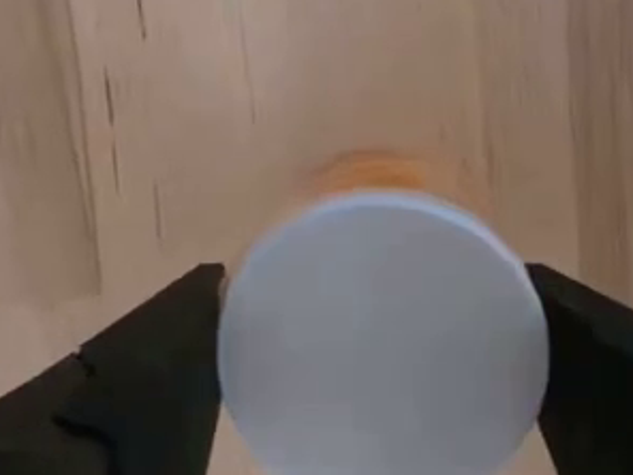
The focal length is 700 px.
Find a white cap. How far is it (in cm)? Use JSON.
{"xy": [383, 328], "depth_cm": 9.0}
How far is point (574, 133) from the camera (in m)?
0.150
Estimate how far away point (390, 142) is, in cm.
15.3
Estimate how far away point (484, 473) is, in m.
0.092
